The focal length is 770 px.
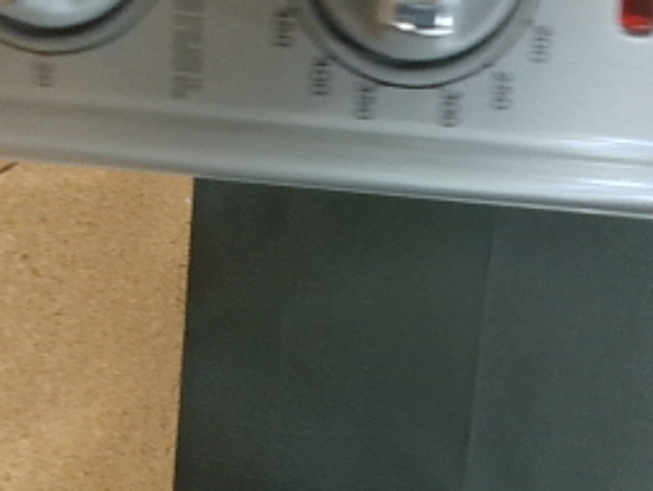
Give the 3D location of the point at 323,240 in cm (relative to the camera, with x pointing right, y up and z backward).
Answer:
(-0.2, 0.3, -49.1)

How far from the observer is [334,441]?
0.50m

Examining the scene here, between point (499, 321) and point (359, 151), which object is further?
point (499, 321)

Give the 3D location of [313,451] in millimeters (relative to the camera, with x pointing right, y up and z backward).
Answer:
(-8, -134, -505)

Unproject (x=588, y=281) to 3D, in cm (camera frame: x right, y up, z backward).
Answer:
(15.3, -2.1, -45.0)

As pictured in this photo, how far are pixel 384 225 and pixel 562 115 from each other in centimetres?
34.7

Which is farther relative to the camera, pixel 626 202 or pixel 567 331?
pixel 567 331

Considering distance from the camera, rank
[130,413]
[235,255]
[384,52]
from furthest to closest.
[235,255] > [130,413] > [384,52]

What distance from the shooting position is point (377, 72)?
0.13m

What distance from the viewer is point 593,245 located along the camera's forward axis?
17.67 inches

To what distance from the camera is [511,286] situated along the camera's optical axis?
1.514 ft

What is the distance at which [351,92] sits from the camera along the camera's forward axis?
0.432 ft

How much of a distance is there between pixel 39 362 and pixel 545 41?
0.29m

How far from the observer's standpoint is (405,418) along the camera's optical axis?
1.595 ft

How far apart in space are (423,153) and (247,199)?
0.38m

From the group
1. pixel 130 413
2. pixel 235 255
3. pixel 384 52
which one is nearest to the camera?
pixel 384 52

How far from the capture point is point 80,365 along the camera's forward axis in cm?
38.9

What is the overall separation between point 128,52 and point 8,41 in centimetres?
2.1

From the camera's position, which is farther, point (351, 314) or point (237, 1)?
point (351, 314)

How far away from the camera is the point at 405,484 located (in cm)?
49.1

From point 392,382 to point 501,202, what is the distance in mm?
360

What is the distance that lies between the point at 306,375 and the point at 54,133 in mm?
380

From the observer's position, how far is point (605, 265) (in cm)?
44.7
